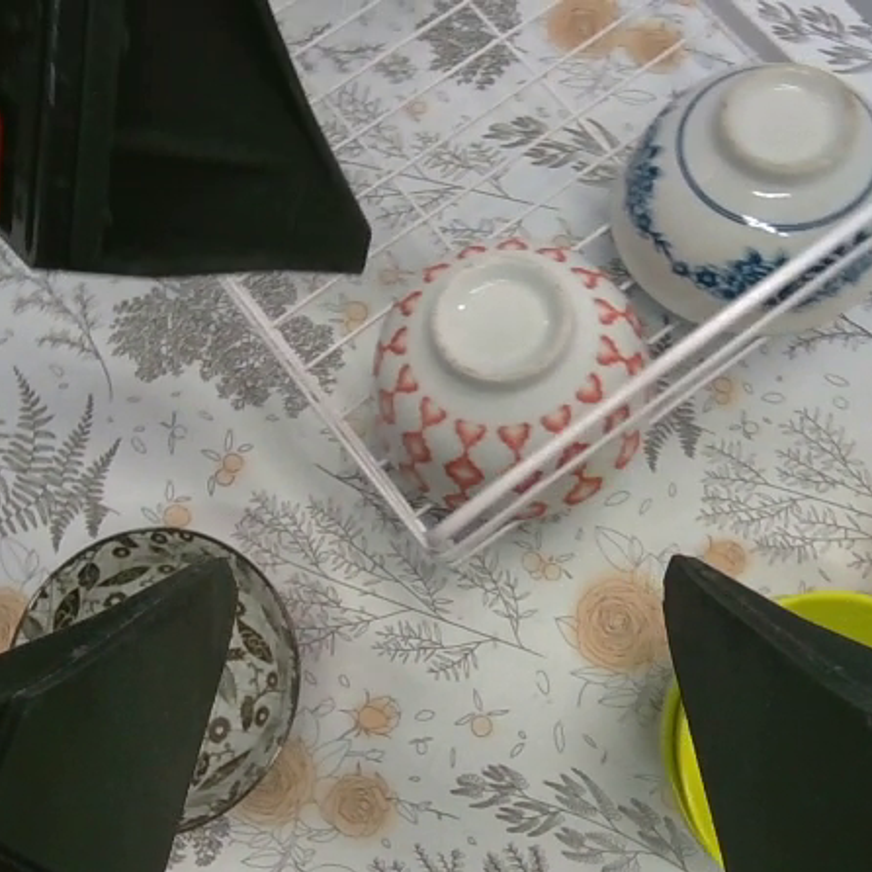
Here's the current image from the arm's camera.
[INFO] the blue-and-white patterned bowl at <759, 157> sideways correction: 110 mm to the right.
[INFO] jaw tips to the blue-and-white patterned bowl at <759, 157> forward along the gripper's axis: 184 mm.
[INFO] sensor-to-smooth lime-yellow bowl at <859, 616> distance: 277 mm.
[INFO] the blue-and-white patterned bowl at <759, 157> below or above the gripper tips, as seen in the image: Above.
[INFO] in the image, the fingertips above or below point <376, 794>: Above.
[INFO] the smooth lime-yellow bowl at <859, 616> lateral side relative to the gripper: Right.
